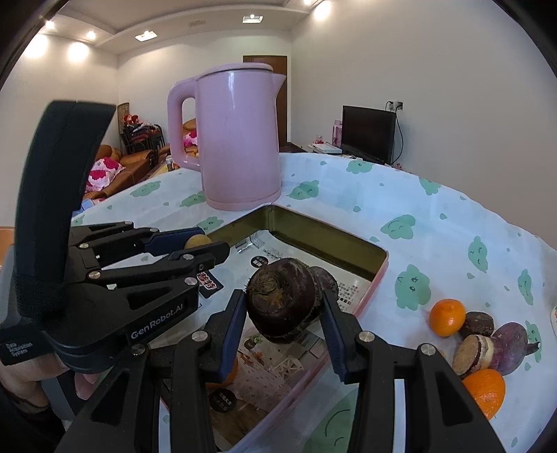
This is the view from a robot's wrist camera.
As the crow flies, the dark purple round fruit at 283,307 to the point at 198,69 is four hundred fifty-three centimetres.
The distance from the camera to the point at 146,162 minus the distance to the dark purple round fruit at 283,307 comes out to two hundred forty-one centimetres.
Looking through the camera, the point at 365,144 is about one hundred sixty-nine centimetres away.
As far as I can tell, the point at 118,309 is seven centimetres from the camera.
Comparing the point at 345,161 with the point at 329,111, the nearer to the camera is the point at 345,161.
